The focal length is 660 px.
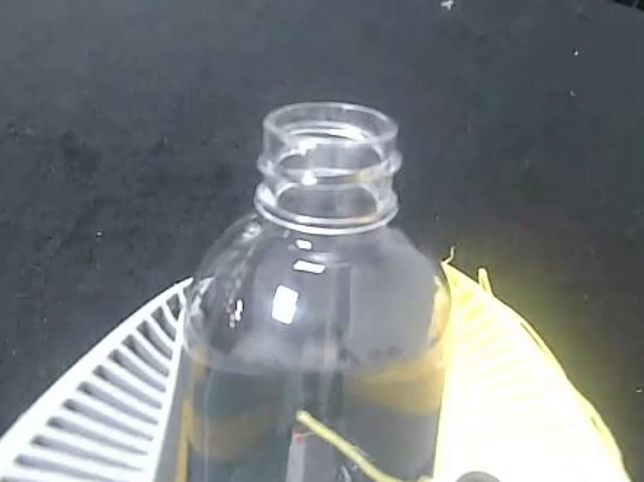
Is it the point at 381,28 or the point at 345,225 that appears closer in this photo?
the point at 345,225

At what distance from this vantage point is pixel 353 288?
0.098 m

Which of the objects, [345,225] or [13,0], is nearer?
[345,225]

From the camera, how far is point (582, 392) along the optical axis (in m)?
0.214

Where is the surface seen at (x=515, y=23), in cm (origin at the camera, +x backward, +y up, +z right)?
(-36.6, 12.2, 10.9)

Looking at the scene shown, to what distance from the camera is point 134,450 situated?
0.089 m

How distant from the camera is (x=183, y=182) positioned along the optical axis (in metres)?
0.262

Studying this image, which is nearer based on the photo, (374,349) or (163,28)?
(374,349)

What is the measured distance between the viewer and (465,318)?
4.51 inches

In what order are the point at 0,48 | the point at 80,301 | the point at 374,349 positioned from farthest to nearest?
the point at 0,48, the point at 80,301, the point at 374,349

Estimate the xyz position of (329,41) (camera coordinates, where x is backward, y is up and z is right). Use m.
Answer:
(-0.340, 0.105, 0.004)

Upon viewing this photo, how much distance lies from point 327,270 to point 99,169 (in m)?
0.190

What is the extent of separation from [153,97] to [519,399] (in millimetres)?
241

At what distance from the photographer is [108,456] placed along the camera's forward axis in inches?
3.45

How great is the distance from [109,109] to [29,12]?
9.9cm

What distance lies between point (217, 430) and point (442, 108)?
0.238 meters

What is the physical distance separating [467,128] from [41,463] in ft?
0.822

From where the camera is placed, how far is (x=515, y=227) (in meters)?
0.260

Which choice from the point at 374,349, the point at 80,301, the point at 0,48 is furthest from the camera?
the point at 0,48

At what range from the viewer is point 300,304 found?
98 mm

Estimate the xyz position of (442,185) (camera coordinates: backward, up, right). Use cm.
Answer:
(-27.3, 2.3, 5.0)

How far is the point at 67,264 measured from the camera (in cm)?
23.2

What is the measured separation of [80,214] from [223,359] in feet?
0.551
